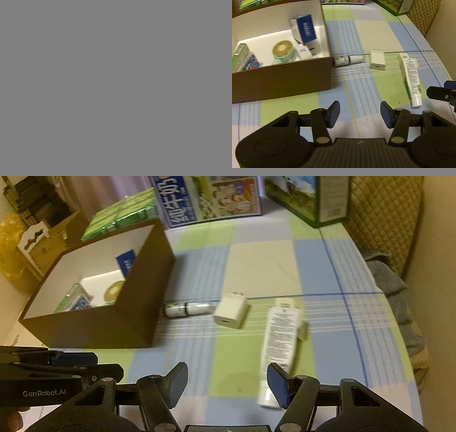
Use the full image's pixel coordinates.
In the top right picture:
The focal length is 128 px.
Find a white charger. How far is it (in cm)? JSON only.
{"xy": [377, 62], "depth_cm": 33.9}
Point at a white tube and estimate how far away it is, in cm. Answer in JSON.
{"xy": [411, 78], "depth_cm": 32.1}
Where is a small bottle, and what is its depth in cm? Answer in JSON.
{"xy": [349, 60], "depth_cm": 33.3}
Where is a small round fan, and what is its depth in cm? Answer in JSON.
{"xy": [282, 50], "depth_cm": 28.6}
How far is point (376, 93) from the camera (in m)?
0.313
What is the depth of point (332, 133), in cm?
23.8
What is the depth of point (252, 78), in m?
0.166
